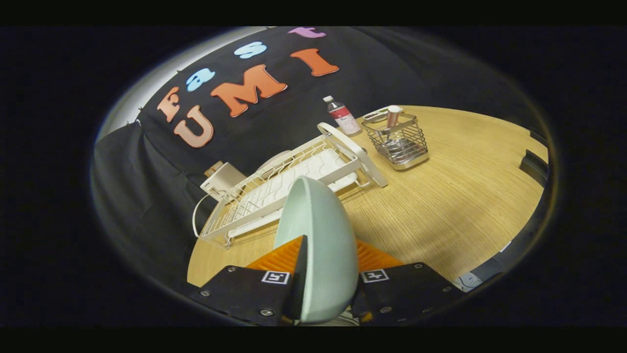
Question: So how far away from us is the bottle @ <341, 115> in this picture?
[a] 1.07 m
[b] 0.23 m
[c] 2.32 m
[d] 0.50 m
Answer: d

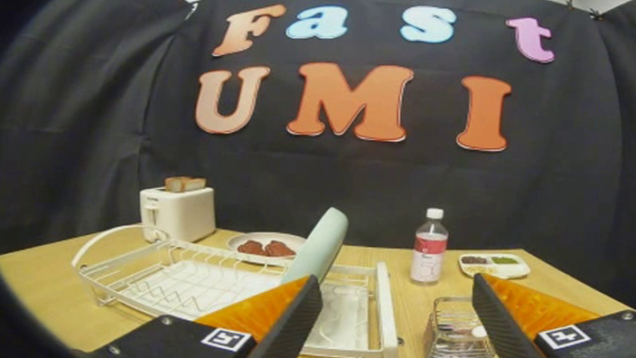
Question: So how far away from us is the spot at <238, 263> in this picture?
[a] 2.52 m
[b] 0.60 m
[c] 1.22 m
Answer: b

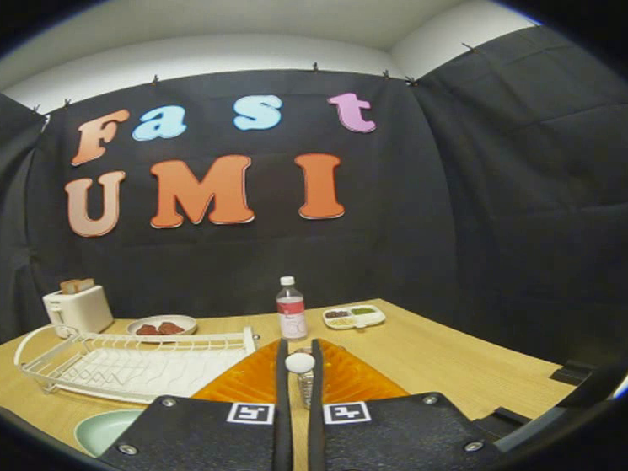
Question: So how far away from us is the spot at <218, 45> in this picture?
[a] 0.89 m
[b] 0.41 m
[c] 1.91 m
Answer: a

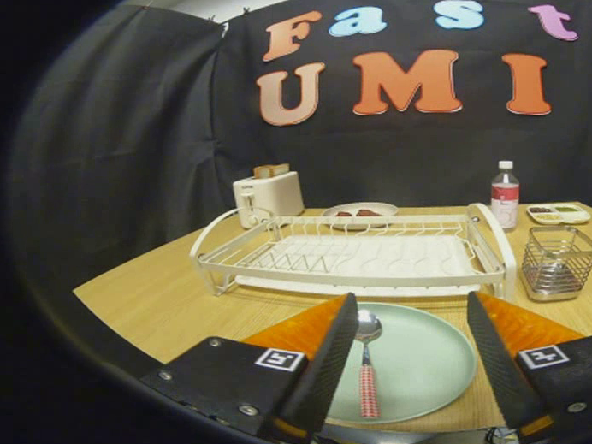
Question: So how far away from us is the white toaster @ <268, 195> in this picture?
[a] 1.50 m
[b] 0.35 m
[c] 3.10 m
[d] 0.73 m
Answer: d

